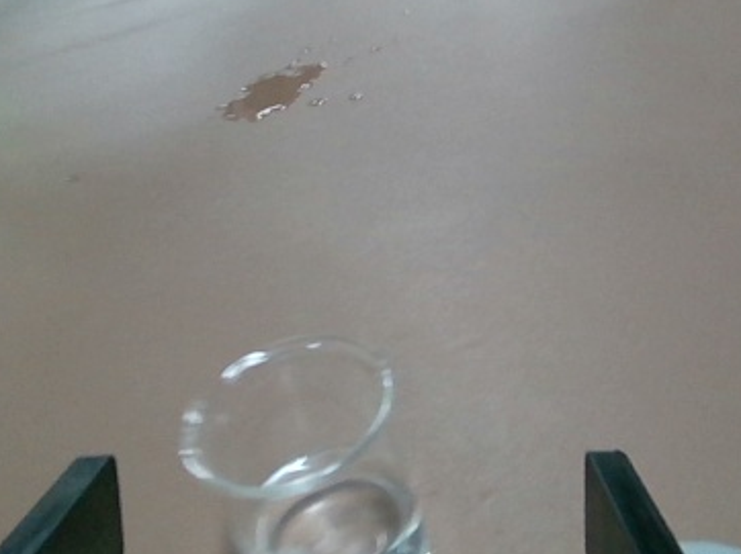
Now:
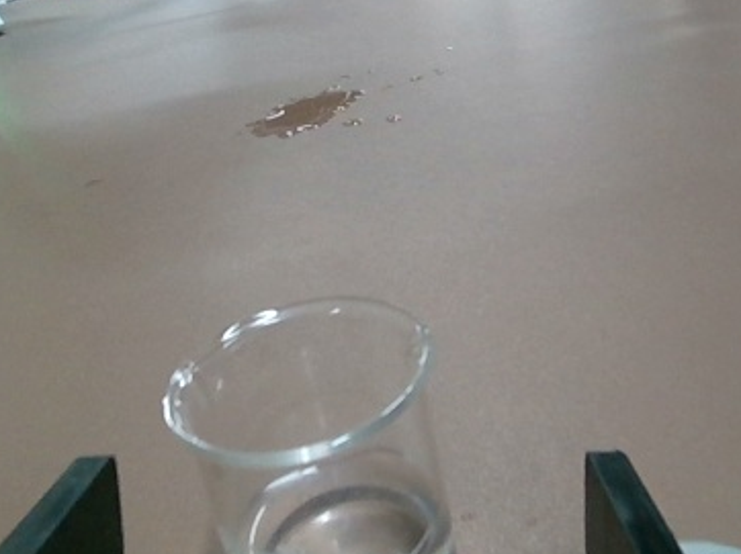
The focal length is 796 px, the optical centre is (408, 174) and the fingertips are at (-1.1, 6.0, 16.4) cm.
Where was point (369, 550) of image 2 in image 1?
[356, 530]
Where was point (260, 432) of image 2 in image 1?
[256, 453]
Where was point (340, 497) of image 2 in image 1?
[330, 491]
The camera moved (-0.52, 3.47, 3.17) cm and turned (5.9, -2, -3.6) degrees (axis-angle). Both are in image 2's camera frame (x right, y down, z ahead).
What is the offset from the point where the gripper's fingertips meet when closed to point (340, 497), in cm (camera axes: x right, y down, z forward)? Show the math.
Match in image 1: (330, 491)
Lens distortion: small
Without the rotation = (330, 491) rotated by (-5.9, 2, 3.6) degrees = (332, 584)
Shift in y = 584 − 497 = 87 px
Pixels from centre = 584 − 174 = 410 px
Depth = (focal length × move down − pixels from centre × move ahead) ÷ shift = (796 × 3.47 − 410 × 3.17) ÷ 87 = (2762.12 − 1299.7) ÷ 87 = 1462.42 ÷ 87 = 16.8 cm
Right of the camera = (x − centre x) × depth ÷ focal length = (340 − 408) × 16.8 ÷ 796 = -1.4 cm
Down from the camera = (y − centre y) × depth ÷ focal length = (497 − 174) × 16.8 ÷ 796 = 6.8 cm
From the fingertips = (right, down, depth) − fingertips = (-1.4, 6.8, 16.8) − (-1.1, 6.0, 16.4) = (-0.3, 0.8, 0.4) cm
Between the fingers? yes
